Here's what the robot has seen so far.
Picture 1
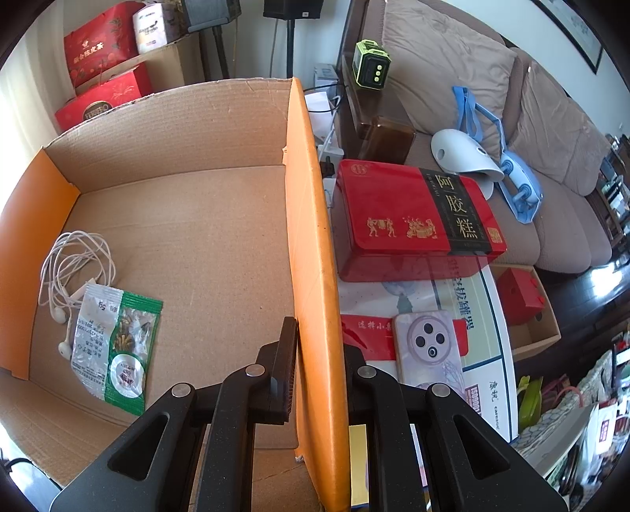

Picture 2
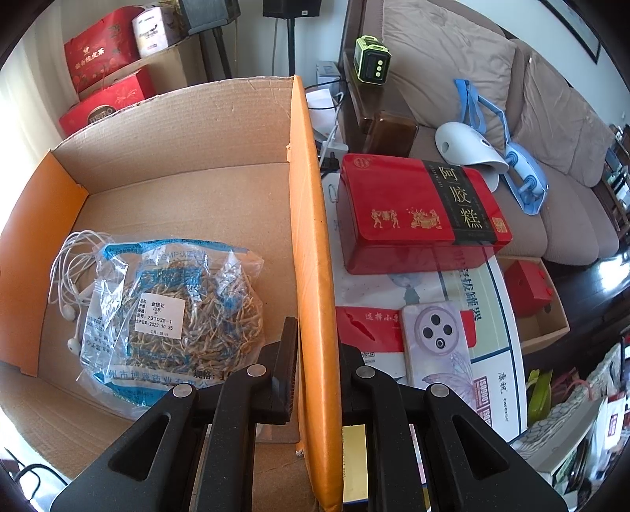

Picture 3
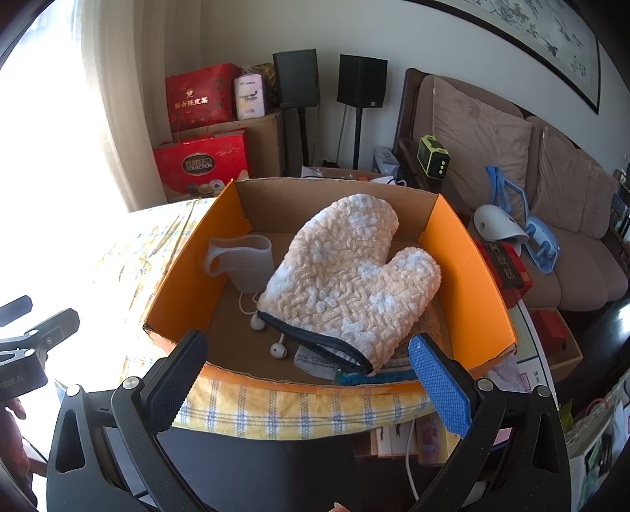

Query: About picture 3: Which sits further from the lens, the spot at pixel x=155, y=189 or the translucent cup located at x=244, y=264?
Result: The spot at pixel x=155, y=189.
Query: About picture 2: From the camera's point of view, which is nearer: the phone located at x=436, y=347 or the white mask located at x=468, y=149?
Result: The phone.
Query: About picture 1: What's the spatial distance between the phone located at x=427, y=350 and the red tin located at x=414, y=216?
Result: 13.9cm.
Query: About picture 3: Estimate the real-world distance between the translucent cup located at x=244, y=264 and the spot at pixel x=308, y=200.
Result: 14.0cm.
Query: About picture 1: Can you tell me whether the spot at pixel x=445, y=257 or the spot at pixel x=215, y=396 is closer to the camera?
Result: The spot at pixel x=215, y=396.
